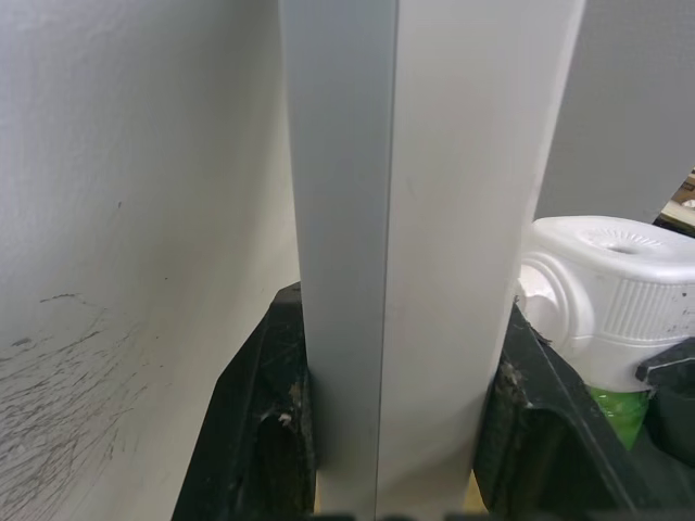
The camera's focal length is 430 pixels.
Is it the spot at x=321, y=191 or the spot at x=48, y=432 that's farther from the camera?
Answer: Between the spot at x=48, y=432 and the spot at x=321, y=191, the one that lies farther from the camera is the spot at x=48, y=432.
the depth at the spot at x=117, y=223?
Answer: Relative to the camera, the spot at x=117, y=223 sits at a depth of 9.4 cm.
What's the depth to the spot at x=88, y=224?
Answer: The range from the camera to the spot at x=88, y=224 is 8.8 cm.
